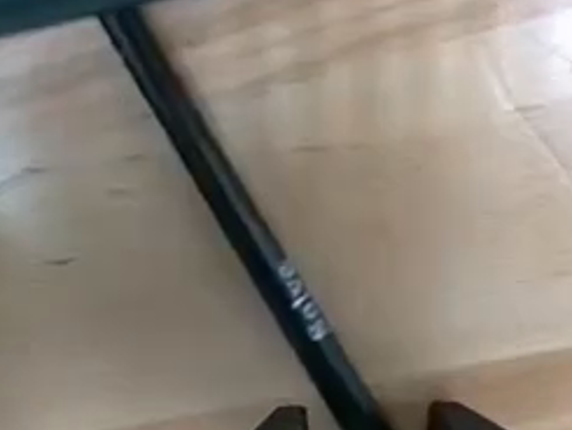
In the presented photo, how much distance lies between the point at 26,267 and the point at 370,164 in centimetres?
5.0

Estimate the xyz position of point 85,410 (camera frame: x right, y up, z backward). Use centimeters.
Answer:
(-3.0, -3.0, -11.2)

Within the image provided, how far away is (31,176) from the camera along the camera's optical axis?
10.3 cm

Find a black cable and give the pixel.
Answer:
(293,295)

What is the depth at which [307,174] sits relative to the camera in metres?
0.10

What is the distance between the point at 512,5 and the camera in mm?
90

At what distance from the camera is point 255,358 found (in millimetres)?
107

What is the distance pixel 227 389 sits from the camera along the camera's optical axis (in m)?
0.11

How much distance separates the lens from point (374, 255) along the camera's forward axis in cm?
10.1

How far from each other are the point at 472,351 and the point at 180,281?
0.04 metres

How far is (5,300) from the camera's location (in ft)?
0.36

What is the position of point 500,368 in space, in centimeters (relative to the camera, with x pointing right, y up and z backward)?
(3.0, -2.1, -10.3)

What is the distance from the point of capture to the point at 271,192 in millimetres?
100

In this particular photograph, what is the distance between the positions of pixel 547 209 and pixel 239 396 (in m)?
0.05

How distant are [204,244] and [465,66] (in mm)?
40
